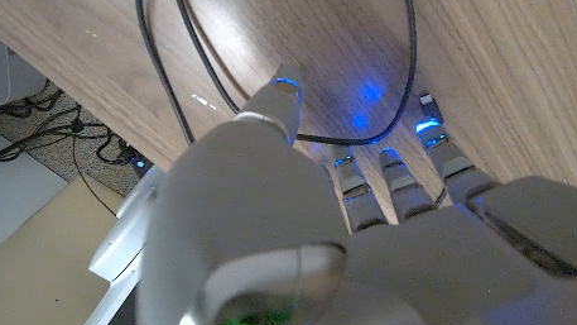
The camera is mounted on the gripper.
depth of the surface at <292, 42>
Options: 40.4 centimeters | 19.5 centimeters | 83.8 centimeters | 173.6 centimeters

19.5 centimeters

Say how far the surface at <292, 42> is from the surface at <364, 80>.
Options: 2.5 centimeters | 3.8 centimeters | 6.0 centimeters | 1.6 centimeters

6.0 centimeters

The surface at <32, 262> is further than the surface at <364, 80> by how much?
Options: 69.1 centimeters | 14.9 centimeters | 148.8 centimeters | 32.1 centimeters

69.1 centimeters

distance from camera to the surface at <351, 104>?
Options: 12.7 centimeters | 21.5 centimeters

21.5 centimeters

